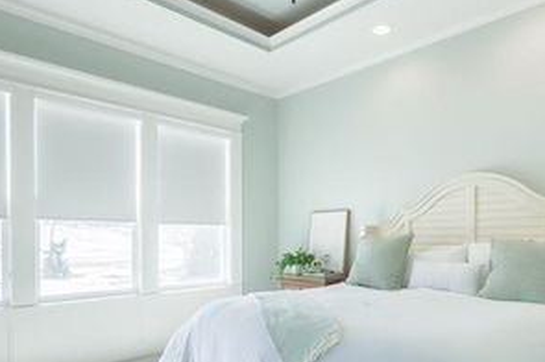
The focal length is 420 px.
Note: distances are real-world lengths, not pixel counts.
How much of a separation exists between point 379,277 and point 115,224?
7.99ft

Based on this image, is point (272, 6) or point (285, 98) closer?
point (272, 6)

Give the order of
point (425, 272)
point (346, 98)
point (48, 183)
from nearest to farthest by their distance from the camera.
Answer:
point (425, 272) < point (48, 183) < point (346, 98)

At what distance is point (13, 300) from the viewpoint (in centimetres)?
333

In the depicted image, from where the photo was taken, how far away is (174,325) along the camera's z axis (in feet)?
13.5

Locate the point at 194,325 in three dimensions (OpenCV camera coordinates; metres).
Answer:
(-0.44, 0.87, 2.42)

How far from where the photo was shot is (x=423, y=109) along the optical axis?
381 centimetres

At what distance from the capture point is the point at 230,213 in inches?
188

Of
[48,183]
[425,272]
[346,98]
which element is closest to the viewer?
[425,272]

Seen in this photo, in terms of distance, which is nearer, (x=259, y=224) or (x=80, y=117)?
(x=80, y=117)

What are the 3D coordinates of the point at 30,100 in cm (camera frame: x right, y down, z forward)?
(-186, -58, 361)

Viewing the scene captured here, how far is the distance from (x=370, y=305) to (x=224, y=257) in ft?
9.09

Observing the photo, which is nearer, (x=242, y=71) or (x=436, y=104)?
(x=436, y=104)

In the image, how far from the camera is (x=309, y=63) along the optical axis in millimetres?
4471

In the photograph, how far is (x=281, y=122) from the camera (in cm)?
530

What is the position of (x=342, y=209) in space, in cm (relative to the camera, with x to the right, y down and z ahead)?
(77, 34, 440)

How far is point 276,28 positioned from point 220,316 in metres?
3.06

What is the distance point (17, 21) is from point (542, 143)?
4099 mm

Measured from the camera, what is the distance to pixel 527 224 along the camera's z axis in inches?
114

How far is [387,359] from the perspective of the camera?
1.48m

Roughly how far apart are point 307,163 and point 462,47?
78.9 inches

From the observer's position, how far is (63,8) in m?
3.64

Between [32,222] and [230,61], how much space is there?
7.65 feet
